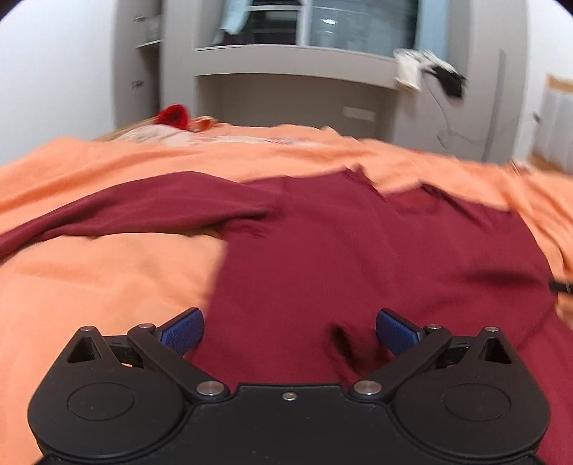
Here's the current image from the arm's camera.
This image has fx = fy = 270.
> Please report how much more distance separates the camera from the maroon shirt at <358, 250> than from the orange bedspread at <89, 286>. Tell me briefly.
Estimated 9.3 cm.
> Please report how much more distance separates the camera from the spot at <289, 228> than from the spot at <366, 392>. Tell me briefly.
Estimated 23.5 cm.
> Please report how much more distance separates the camera from the spot at <239, 19> than from the spot at <160, 114>. Tell me briefly.
Estimated 39.6 cm.
> Please report how much more distance separates the camera from the spot at <311, 258> than from the spot at <253, 342>. Tell me briefly.
Estimated 9.0 cm.
> how far the maroon shirt at <358, 250> from the spot at <160, 114>
Tell me briefly.
It comes to 116.9 cm.
> I want to know how far the spot at <223, 113> is from the camera. Tell me briefly.
Close to 205.0 cm.
> What's the straight distance from the spot at <289, 228> over to the orange bedspread at <89, 286>? Tell me briefly.
The distance is about 21.1 cm.
> Q: distance between the spot at <223, 113> and the spot at <311, 258>? Tell me briefly.
Approximately 223.0 cm.
